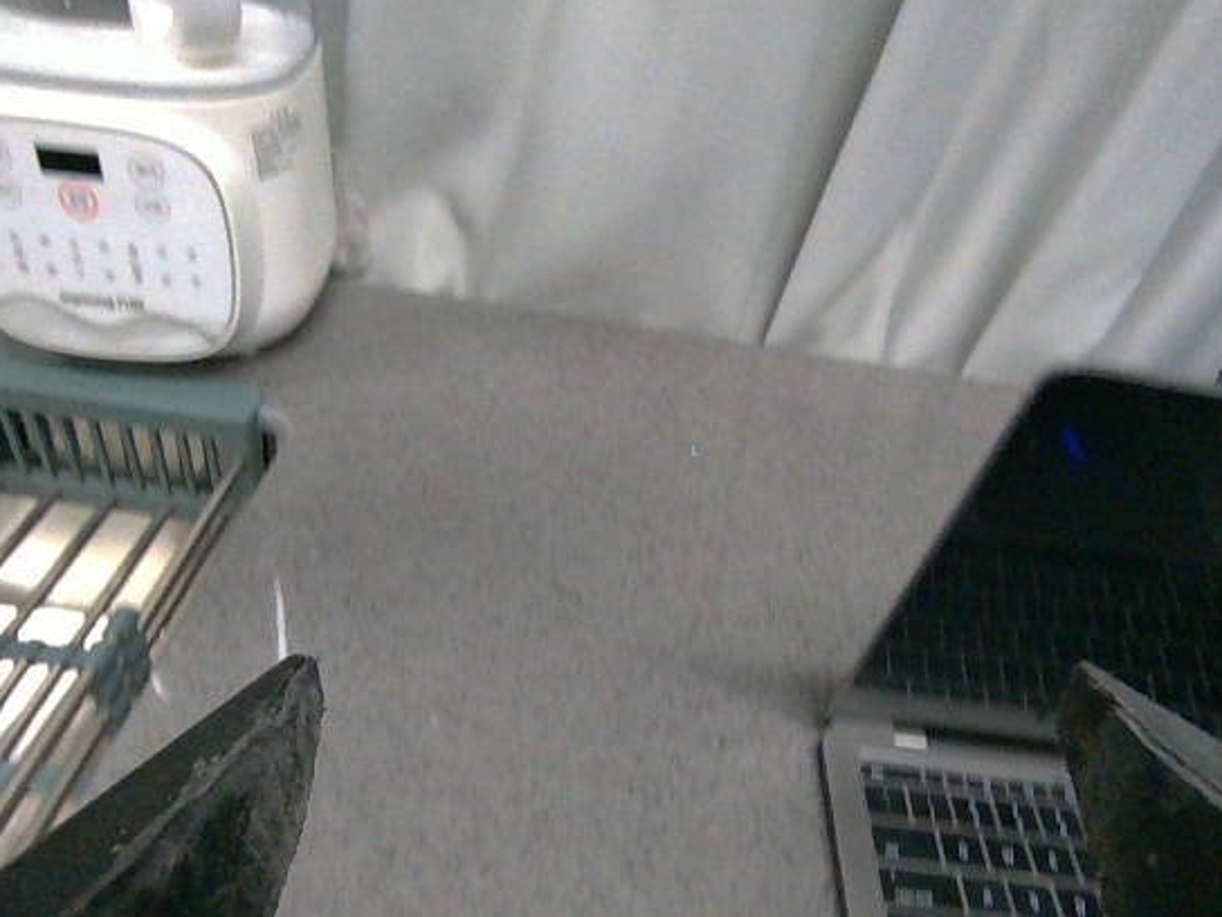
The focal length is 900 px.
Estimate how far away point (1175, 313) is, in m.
0.653
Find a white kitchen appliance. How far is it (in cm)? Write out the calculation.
Position in the image: (111, 167)
Endpoints: (108, 20), (133, 361)
Size in pixels = sqrt((133 - 108)^2 + (361 - 20)^2) = 342 px
True size ≈ 17.8 cm
Distance from the camera = focal length * true size / size in pixels = 900 * 17.8 / 342 = 46.8 cm
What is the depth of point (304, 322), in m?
0.617
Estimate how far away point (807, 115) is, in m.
0.573
